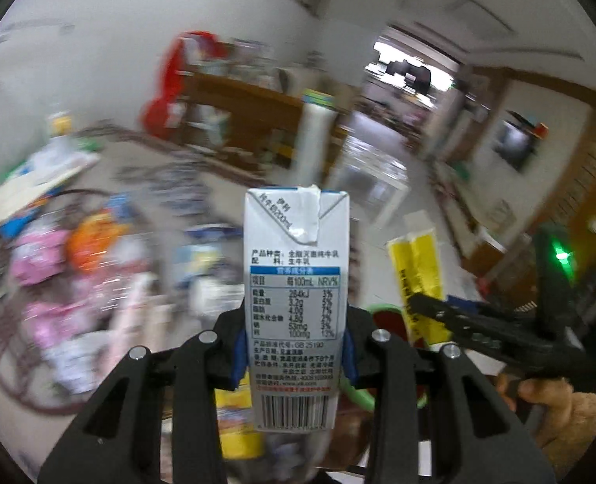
Pixel x=477, y=85 lies at roughly 2704 mm from the camera.
Of pixel x=488, y=249 and pixel x=308, y=409, the one with the larger depth is pixel x=488, y=249.
Looking through the camera, the white milk carton at x=296, y=281 is about 86 mm away.
Pixel x=310, y=344 appears at a camera distance of 87 mm.
By my estimate, pixel x=299, y=258 is 86 mm from the camera.
From the viewpoint of this photo, pixel x=316, y=46 is 2545 mm away.
